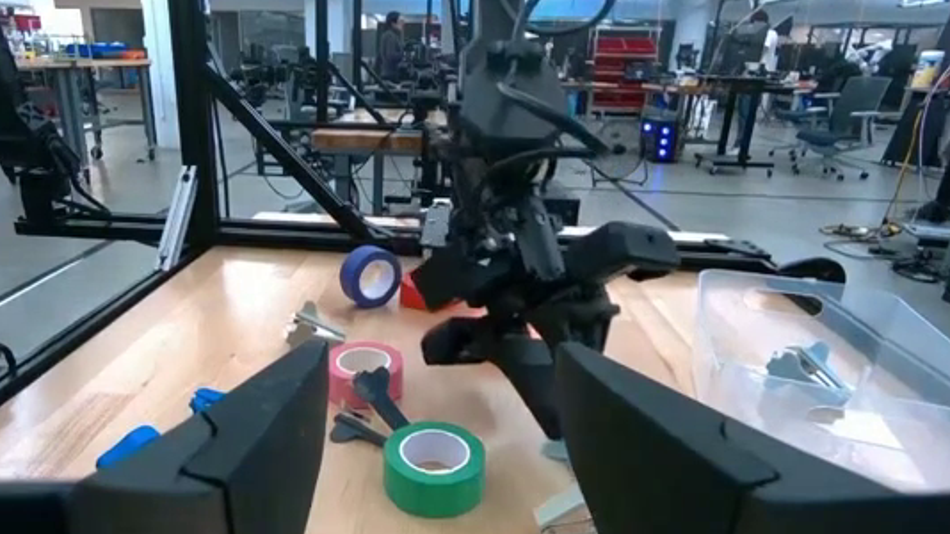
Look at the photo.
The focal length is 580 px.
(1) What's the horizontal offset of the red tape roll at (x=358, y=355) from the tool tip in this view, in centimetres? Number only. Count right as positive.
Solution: -4.1
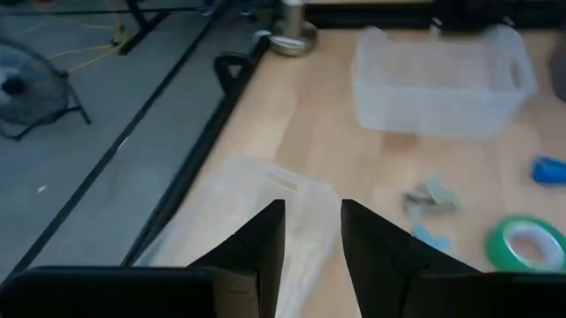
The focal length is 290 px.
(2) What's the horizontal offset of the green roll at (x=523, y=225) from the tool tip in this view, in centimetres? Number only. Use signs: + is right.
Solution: 22.1
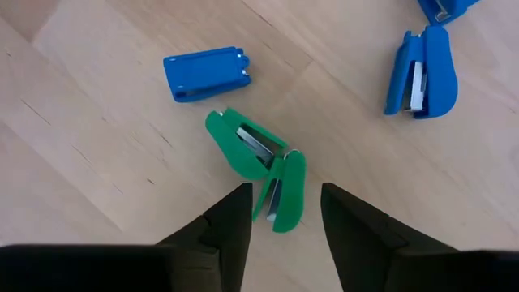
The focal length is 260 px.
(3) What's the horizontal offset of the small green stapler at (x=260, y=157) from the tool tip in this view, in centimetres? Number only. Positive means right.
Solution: -1.1
